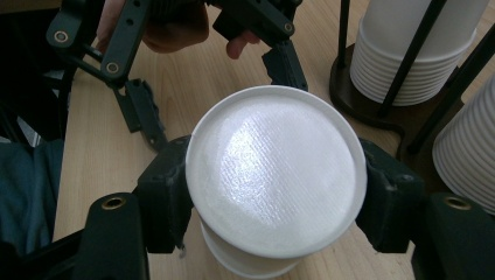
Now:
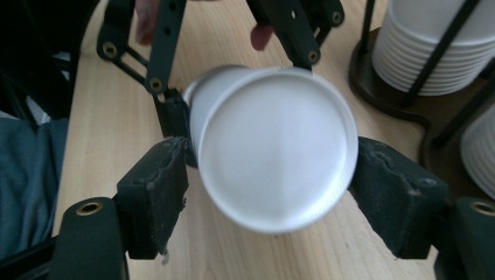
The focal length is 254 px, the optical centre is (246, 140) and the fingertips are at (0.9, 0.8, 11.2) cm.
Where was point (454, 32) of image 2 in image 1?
[415, 51]
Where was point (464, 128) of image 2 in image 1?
[434, 135]
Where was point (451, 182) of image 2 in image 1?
[426, 180]
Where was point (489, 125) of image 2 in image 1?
[456, 128]
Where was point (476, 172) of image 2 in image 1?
[446, 173]
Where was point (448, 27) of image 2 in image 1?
[410, 47]
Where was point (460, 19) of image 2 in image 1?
[418, 41]
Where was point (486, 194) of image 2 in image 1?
[456, 194]
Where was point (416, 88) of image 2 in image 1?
[389, 99]
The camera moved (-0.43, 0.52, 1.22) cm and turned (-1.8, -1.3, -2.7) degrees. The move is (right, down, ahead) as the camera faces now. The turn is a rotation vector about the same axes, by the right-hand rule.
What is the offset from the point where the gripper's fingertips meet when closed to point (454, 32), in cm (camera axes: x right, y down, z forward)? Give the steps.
Same point in image 1: (415, 51)
Lens distortion: small
Corrected for the turn = (415, 51) rotated by (1.8, 1.3, 2.7) degrees = (430, 49)
Shift in x = 430 - 454 = -24 px
Pixels from centre = 430 - 246 = 184 px
Depth = (focal length · move right - pixels from centre · move ahead) / shift = (254 · (-0.43) - 184 · 1.22) / (-24) = (-109.22 - 224.48) / (-24) = -333.7 / (-24) = 13.9 cm
Right of the camera = (x - centre x) · depth / focal length = (454 - 246) · 13.9 / 254 = 11.4 cm
Down from the camera = (y - centre y) · depth / focal length = (32 - 140) · 13.9 / 254 = -5.9 cm
From the fingertips = (right, down, depth) - fingertips = (11.4, -5.9, 13.9) - (0.9, 0.8, 11.2) = (10.5, -6.7, 2.7) cm
If I closed now, would that point be between the fingertips? no
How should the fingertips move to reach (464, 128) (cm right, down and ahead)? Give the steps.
Same point in image 1: (434, 135)
Lens distortion: small
Corrected for the turn = (434, 135) rotated by (1.8, 1.3, 2.7) degrees = (443, 136)
Shift in x = 443 - 464 = -21 px
Pixels from centre = 443 - 246 = 197 px
Depth = (focal length · move right - pixels from centre · move ahead) / shift = (254 · (-0.43) - 197 · 1.22) / (-21) = (-109.22 - 240.34) / (-21) = -349.56 / (-21) = 16.6 cm
Right of the camera ≈ 14.4 cm
Down from the camera ≈ -0.8 cm
From the fingertips = (right, down, depth) - fingertips = (14.4, -0.8, 16.6) - (0.9, 0.8, 11.2) = (13.5, -1.6, 5.4) cm
If I closed now, would that point be between the fingertips? no
